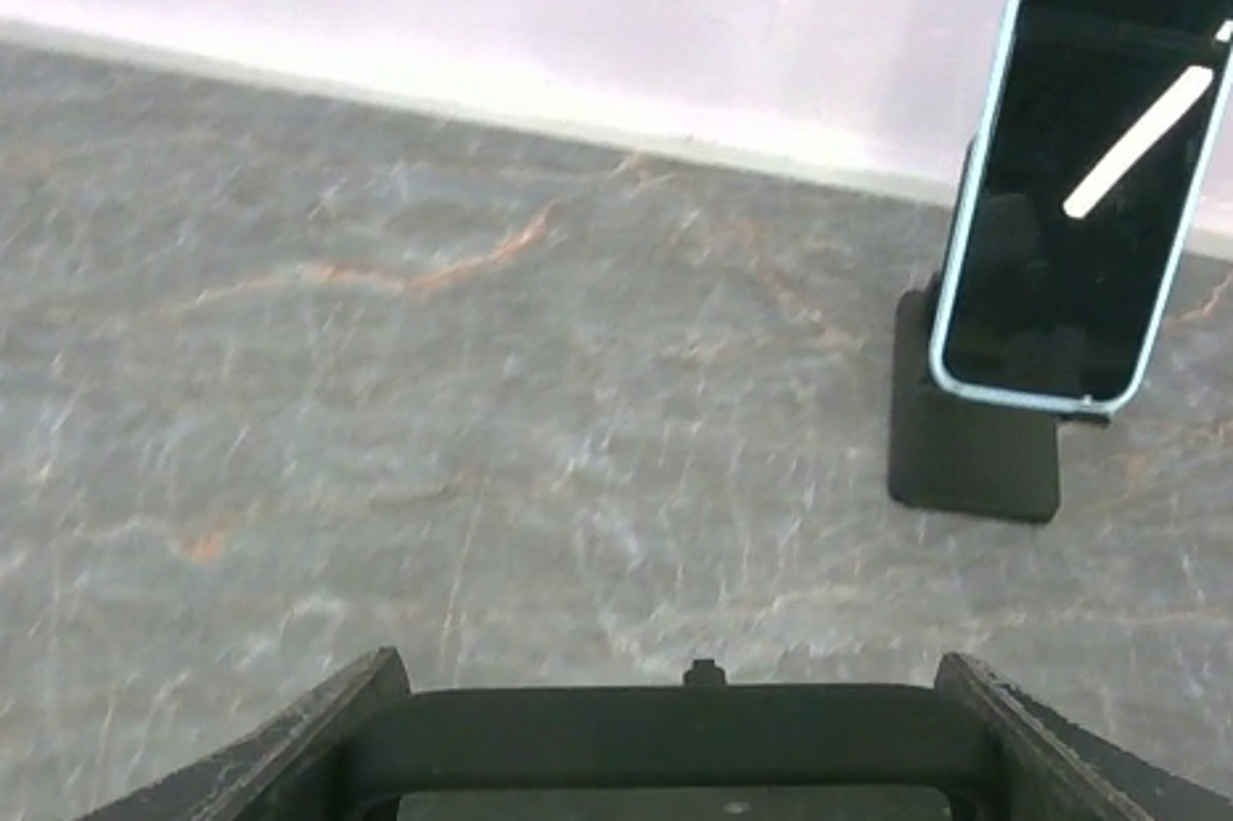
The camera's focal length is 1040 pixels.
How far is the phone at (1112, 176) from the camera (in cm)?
34.8
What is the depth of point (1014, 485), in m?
0.427
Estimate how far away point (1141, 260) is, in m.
0.351
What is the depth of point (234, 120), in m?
0.532
